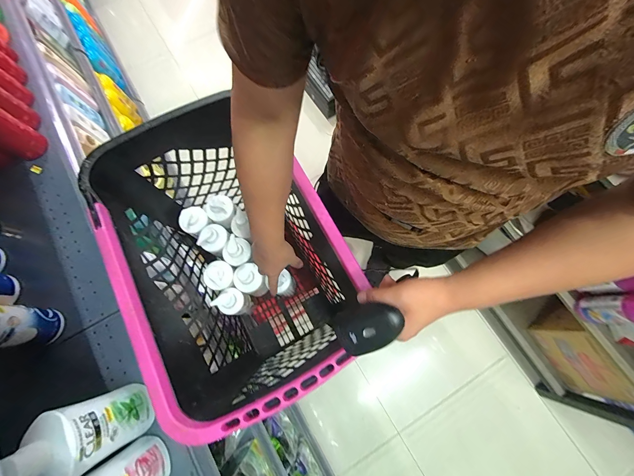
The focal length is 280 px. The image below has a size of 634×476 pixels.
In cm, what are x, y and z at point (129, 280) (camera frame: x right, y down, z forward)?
(-32.5, 7.4, 49.0)

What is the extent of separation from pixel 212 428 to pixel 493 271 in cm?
44.2

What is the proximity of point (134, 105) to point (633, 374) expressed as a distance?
221.4 centimetres

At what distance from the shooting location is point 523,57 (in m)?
0.167

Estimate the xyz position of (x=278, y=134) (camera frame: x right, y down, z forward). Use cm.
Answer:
(-5.2, -14.0, 38.2)

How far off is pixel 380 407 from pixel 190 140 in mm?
1346

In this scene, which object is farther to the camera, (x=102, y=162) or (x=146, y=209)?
(x=146, y=209)

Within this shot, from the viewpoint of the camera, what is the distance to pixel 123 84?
1505mm

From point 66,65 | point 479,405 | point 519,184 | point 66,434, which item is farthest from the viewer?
point 479,405

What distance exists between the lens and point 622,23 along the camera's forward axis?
144mm

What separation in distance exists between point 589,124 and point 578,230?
0.194 meters

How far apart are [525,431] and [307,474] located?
1.308 metres

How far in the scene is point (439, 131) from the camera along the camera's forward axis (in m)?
0.241

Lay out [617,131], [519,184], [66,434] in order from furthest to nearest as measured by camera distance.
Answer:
[66,434] → [519,184] → [617,131]

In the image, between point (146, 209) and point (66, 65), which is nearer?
point (146, 209)

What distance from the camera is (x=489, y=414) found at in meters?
1.593

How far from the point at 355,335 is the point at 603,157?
0.969ft

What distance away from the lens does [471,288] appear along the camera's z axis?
361mm

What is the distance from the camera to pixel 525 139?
0.208 m

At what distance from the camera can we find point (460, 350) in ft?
4.433

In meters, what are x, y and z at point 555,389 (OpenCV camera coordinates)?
(0.964, 0.612, 1.145)

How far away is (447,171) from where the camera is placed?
0.926ft

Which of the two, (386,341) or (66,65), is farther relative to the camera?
(66,65)
